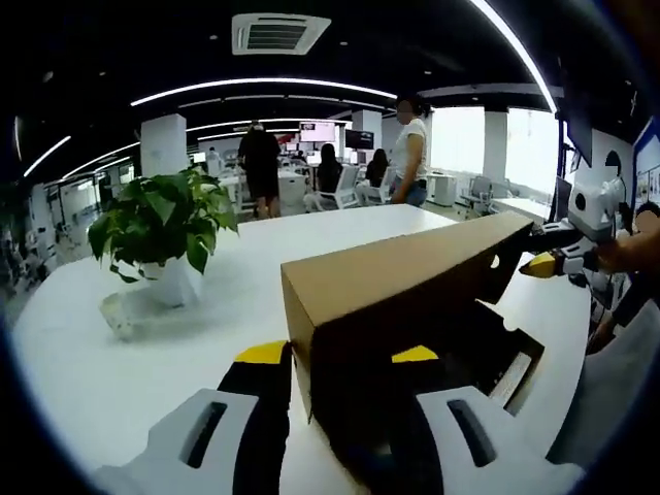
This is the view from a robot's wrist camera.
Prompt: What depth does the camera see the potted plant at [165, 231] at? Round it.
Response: 30 centimeters

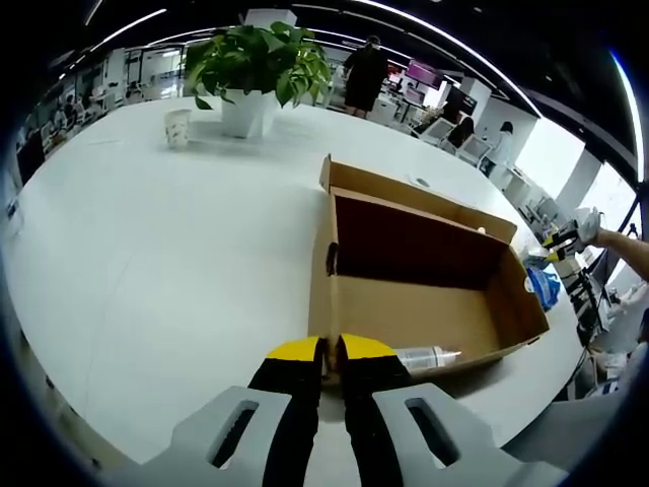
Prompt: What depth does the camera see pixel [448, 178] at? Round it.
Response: 65 centimeters

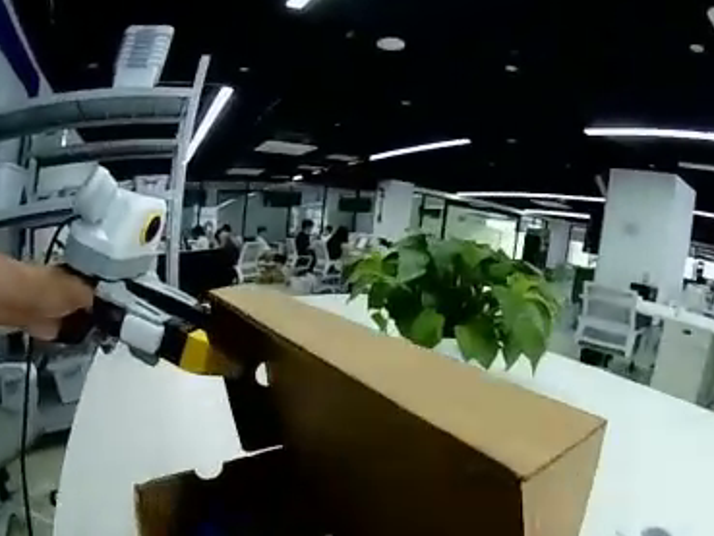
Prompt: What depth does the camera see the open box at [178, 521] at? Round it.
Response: 30 centimeters

